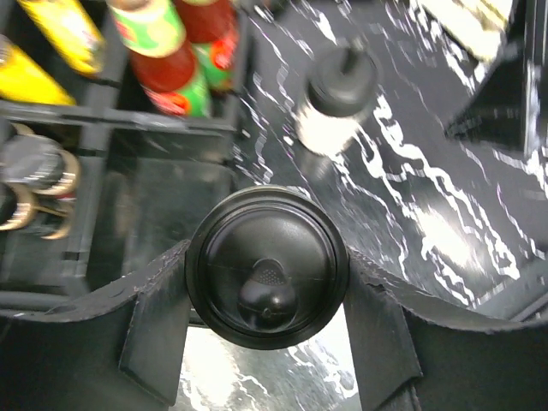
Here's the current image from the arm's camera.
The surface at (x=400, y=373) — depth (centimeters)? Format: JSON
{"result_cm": 7.9}

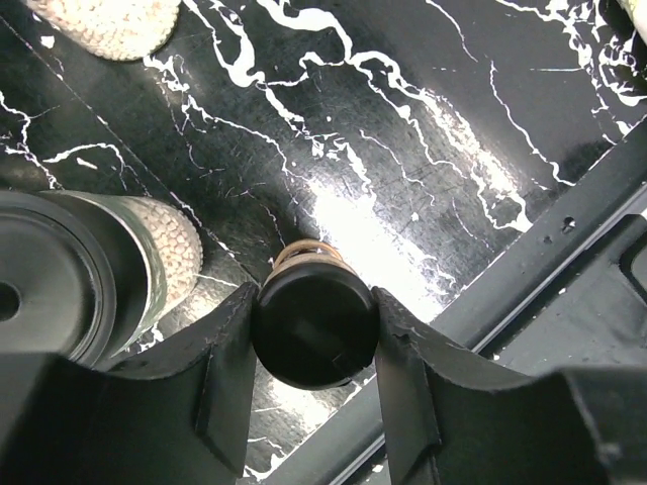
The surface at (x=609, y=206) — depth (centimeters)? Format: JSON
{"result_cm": 24.9}

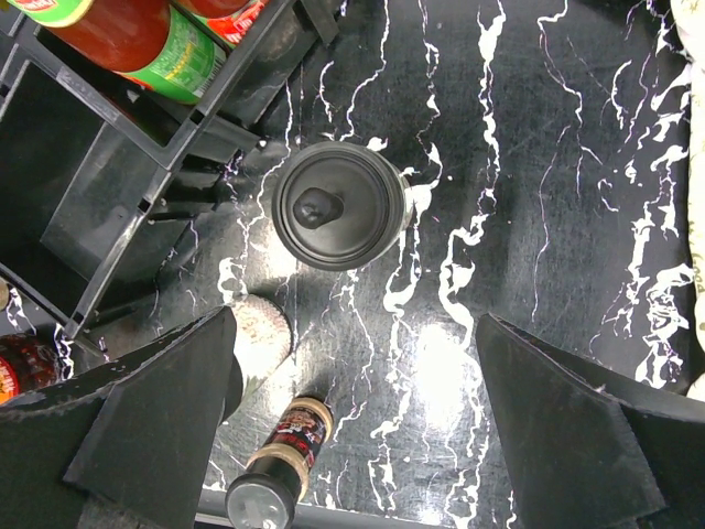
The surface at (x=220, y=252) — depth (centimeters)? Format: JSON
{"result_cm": 33.4}

